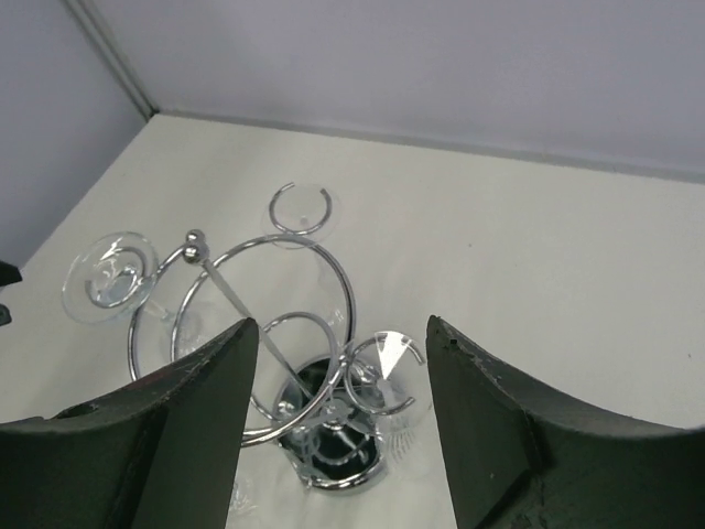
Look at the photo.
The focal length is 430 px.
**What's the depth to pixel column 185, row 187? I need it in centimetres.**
71.7 centimetres

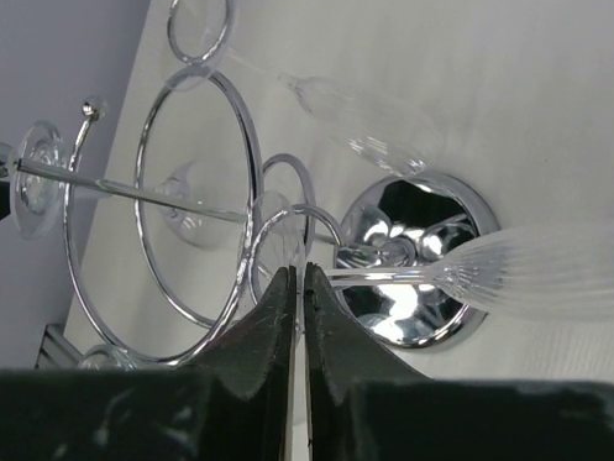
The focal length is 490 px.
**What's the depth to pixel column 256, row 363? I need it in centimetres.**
7.8 centimetres

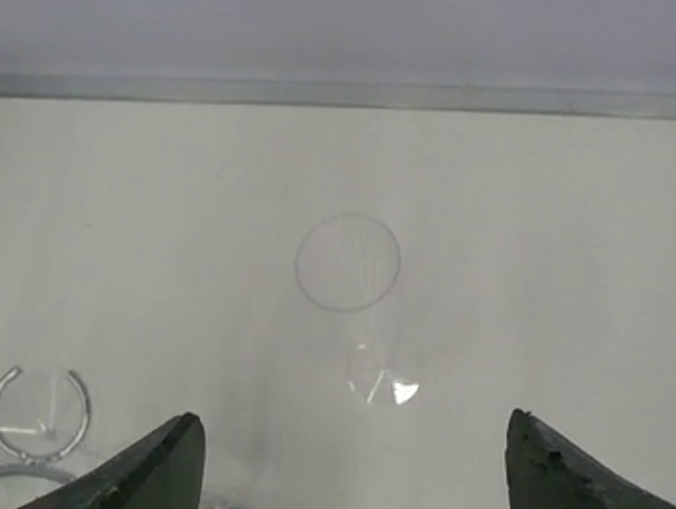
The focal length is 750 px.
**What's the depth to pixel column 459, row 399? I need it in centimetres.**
54.6 centimetres

